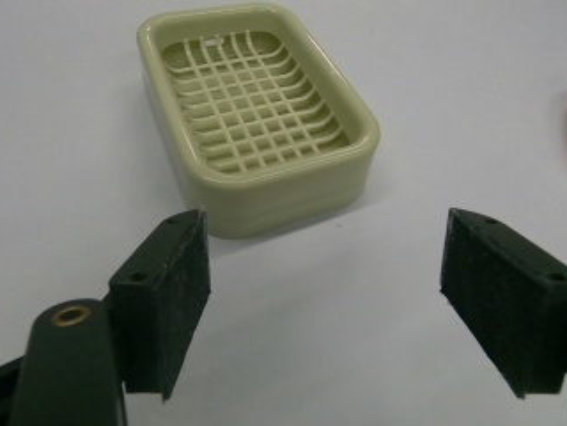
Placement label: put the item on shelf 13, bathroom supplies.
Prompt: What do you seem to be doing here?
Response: I seem to be reaching to pick up a soap dish.

Prompt: Checking: how far is the point at (300,135) from my camera right now?
Response: 0.183 m

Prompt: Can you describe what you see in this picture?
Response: A pale green plastic soap dish with a grid-like insert sits on a white surface, in front of the open dark jaws of my gripper.

Prompt: Judge whether the dish at (259,116) lies more than 0.12 m away from the camera. True or false?
Response: true

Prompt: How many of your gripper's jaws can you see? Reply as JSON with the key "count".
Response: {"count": 2}

Prompt: How far into the scene is the point at (314,75), counting from the camera?
Response: 0.190 m

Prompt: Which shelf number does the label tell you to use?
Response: Shelf 13

